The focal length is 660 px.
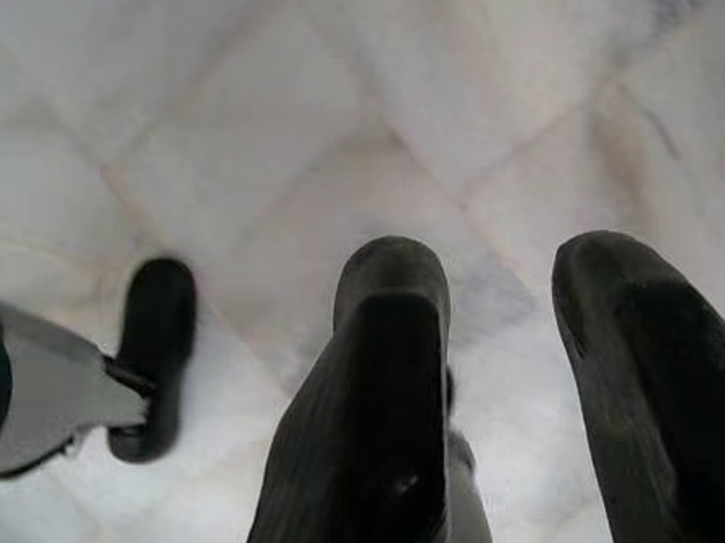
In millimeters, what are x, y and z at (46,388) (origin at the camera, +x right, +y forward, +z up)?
(-193, 417, -71)

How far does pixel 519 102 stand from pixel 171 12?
36.2 centimetres

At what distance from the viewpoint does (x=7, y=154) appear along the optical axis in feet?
2.205

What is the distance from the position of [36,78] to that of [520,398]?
1.914 feet

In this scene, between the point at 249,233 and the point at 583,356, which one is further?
the point at 249,233

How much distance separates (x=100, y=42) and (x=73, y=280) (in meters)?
0.241

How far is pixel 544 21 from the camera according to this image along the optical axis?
2.081 ft

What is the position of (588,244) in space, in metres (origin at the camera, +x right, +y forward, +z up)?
(0.034, 0.096, 0.004)

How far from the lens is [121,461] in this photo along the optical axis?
0.658 m

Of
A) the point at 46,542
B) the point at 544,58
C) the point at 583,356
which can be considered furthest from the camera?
the point at 46,542

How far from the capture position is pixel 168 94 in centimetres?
66.0

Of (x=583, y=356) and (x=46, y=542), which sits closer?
(x=583, y=356)

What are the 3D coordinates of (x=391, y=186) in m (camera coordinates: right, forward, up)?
(0.030, 0.654, 0.086)

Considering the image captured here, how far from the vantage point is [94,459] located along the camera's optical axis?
2.249 ft

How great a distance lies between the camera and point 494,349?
0.655 meters

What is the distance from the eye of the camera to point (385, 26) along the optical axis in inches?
25.35

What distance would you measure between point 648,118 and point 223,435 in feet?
1.748

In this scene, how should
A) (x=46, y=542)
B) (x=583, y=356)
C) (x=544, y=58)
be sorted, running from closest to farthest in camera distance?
(x=583, y=356), (x=544, y=58), (x=46, y=542)

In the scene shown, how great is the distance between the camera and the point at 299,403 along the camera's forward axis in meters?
0.074

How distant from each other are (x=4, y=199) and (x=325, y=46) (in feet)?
1.175

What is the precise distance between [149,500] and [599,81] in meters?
0.618

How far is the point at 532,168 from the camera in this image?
64.6cm
